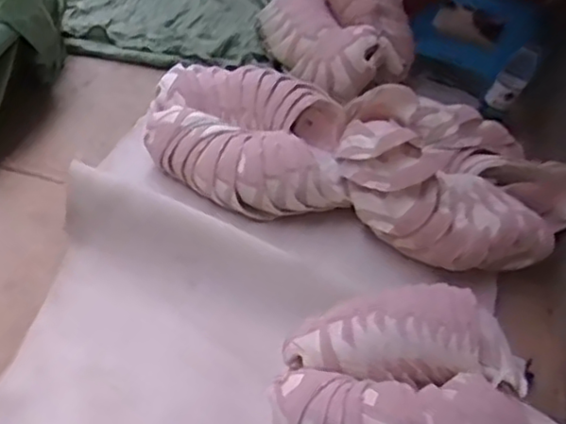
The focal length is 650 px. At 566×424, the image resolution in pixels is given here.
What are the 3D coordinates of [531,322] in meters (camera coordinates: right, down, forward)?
(0.451, 0.206, 1.260)

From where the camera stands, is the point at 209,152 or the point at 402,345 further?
the point at 209,152

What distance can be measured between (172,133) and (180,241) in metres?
0.25

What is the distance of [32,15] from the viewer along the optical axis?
1.27m

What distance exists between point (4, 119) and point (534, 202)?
3.452 feet

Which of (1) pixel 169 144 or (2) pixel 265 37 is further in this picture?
(2) pixel 265 37

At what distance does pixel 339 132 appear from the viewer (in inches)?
51.16

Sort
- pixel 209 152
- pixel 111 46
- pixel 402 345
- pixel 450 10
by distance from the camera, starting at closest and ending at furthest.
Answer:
pixel 402 345
pixel 209 152
pixel 111 46
pixel 450 10

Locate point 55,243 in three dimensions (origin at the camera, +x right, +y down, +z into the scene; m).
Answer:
(-0.387, 0.052, 1.067)

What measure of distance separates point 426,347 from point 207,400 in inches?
12.71

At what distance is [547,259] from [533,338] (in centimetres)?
14.7

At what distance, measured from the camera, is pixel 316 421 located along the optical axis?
2.671ft

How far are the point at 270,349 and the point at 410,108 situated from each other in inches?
23.52

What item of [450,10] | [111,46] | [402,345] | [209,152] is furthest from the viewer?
[450,10]

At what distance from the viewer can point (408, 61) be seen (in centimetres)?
160.9

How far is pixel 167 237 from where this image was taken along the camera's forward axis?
1.06 meters

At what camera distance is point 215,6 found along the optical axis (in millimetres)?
1892

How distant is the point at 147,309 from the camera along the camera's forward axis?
99.5 centimetres

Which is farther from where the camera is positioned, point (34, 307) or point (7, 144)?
point (7, 144)

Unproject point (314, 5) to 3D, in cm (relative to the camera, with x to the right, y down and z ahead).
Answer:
(6.6, -47.5, 158.0)

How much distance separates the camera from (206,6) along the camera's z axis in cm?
188.8

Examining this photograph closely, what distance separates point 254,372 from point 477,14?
1.47 m

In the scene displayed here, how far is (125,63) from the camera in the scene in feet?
5.35
